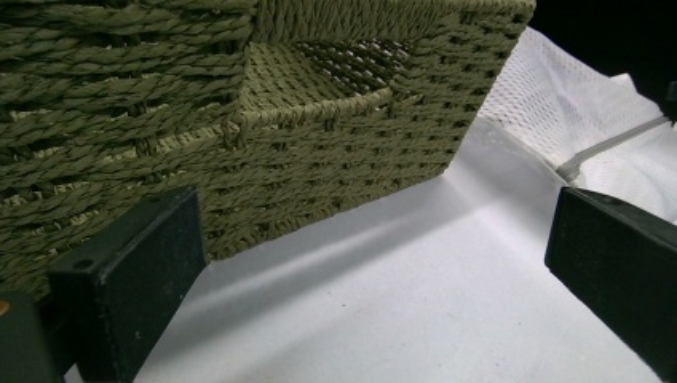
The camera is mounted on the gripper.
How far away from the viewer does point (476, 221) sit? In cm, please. 23.5 centimeters
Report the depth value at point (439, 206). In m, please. 0.236 meters
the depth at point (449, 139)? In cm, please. 23.0 centimeters
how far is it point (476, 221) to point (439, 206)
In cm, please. 2.7 centimeters
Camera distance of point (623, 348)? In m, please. 0.187 meters
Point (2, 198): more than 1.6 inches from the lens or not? yes
